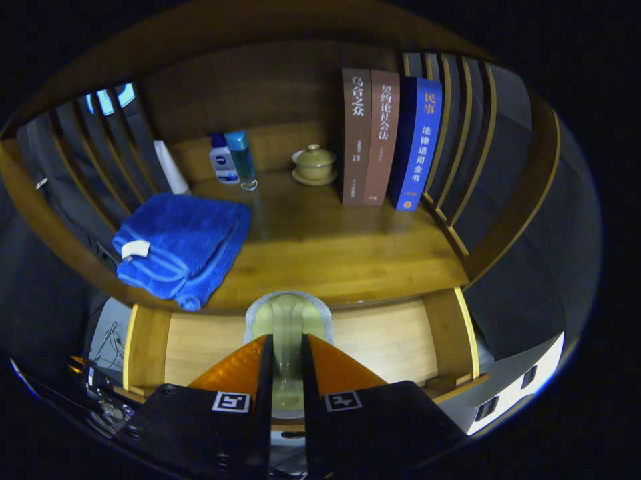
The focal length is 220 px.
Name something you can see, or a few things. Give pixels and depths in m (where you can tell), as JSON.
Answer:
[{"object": "pale glass cup", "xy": [288, 320]}, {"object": "open drawer", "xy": [390, 337], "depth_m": 0.318}, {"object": "countertop", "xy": [337, 247], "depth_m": 0.313}]

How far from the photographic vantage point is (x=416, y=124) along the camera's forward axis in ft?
0.767

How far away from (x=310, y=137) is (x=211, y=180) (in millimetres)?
252

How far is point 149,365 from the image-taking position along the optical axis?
207 millimetres

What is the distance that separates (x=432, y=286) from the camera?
0.866 ft

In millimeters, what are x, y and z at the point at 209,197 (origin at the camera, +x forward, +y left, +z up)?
(407, 229, 107)

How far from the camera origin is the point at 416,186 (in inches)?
12.74

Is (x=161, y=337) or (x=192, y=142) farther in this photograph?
(x=192, y=142)

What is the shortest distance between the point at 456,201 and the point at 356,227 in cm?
17.2

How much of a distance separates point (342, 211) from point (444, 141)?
22.8 centimetres

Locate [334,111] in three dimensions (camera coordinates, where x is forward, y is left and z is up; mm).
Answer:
(362, -38, 291)

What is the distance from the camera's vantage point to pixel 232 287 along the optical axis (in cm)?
26.4

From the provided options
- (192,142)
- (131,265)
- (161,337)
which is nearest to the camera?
(131,265)

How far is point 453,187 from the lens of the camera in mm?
302

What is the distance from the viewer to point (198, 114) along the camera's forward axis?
318 millimetres

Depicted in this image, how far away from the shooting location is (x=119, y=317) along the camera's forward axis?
2.121 ft

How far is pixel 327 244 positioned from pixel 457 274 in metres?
0.204

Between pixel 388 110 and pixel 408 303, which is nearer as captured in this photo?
pixel 388 110
